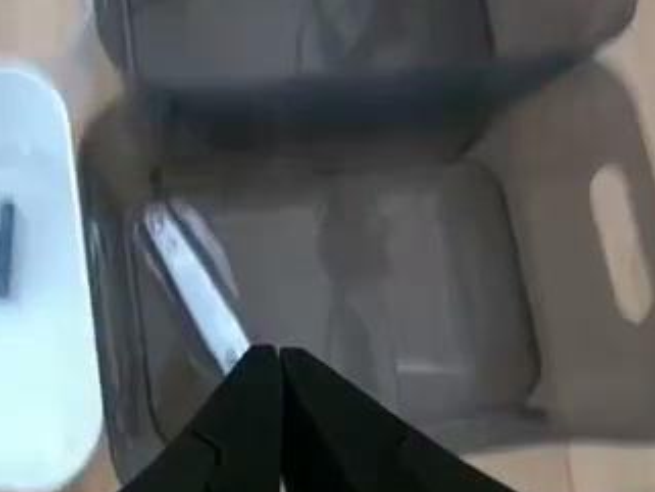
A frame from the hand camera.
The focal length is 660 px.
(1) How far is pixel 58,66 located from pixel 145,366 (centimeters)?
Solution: The distance separating pixel 58,66 and pixel 145,366 is roughly 14.2 centimeters.
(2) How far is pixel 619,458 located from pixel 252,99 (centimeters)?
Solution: The distance separating pixel 619,458 and pixel 252,99 is roughly 22.6 centimeters.
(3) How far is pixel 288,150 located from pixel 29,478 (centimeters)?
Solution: The distance separating pixel 288,150 and pixel 29,478 is roughly 17.6 centimeters.
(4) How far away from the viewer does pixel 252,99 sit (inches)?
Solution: From the lens, pixel 252,99 is about 9.2 inches away.
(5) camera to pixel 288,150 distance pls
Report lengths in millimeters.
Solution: Looking through the camera, pixel 288,150 is about 294 millimeters away.
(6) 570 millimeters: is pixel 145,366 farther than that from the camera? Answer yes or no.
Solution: no
